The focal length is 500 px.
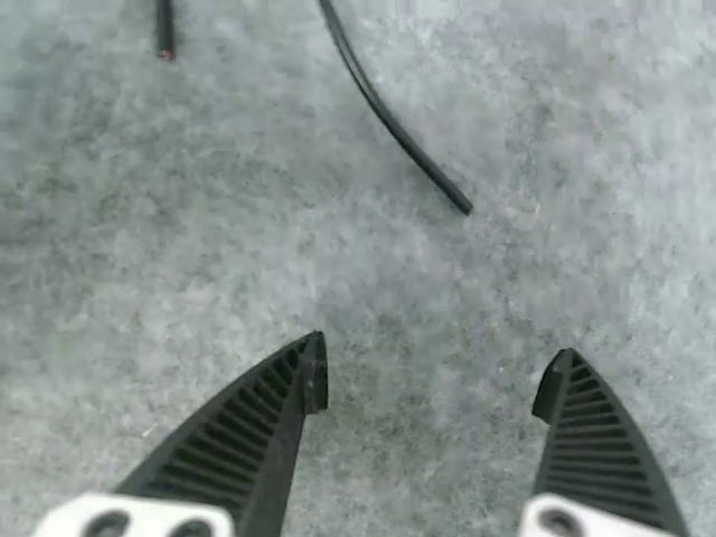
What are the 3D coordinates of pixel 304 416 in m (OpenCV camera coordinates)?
(-0.014, 0.033, 0.114)

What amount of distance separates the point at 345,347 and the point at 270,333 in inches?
0.78

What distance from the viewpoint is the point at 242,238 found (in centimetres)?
13.0

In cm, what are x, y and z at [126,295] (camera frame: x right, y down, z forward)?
(-6.0, 0.7, 12.6)

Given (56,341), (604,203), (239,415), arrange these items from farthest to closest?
1. (604,203)
2. (56,341)
3. (239,415)

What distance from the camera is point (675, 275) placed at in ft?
0.489

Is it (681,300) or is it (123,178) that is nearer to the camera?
(123,178)

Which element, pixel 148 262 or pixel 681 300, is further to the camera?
pixel 681 300

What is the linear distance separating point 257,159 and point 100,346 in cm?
6.1

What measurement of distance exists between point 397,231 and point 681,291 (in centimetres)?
8.7

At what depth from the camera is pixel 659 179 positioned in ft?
0.490

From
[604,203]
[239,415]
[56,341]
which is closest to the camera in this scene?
[239,415]

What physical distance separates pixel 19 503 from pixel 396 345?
10.0 centimetres

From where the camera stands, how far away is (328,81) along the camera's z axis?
0.135 m

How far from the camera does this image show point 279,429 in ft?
0.313

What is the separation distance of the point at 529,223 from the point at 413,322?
0.143 feet

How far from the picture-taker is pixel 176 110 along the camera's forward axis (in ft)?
0.422

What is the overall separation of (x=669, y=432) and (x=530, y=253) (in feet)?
0.219

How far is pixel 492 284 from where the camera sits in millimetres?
140

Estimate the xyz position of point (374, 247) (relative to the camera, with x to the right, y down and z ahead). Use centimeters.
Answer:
(0.2, -0.6, 13.5)

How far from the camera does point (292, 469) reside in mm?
104

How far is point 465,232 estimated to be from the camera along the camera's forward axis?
14.0cm

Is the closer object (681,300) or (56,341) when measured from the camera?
(56,341)
